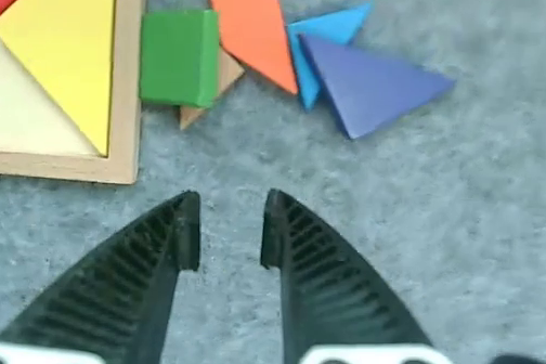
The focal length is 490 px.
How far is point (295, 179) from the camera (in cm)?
20.5
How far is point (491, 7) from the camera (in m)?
0.20
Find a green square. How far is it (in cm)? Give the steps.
Location: (181, 55)
Opposite edges: (179, 104), (181, 9)
Size in the image = √((181 - 179)² + (104 - 9)²) = 95 px
Physical size ≈ 3.6 cm
Distance from the camera = focal length × physical size / size in the image = 490 × 3.6 / 95 = 18.6 cm
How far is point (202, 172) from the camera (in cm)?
20.7
